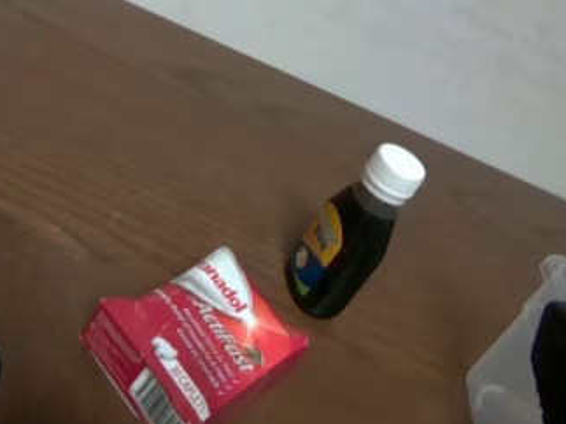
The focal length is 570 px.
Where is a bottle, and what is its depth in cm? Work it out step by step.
Location: (342, 246)
Edges: (322, 207), (384, 251)
Span in the image = sqrt((384 - 322)^2 + (251 - 207)^2) = 76 px
Actual span: about 4.2 cm
Depth = focal length * actual span / span in the image = 570 * 4.2 / 76 = 31.5 cm
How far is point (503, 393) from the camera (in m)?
0.324
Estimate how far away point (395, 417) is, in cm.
31.3
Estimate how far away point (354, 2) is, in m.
0.577
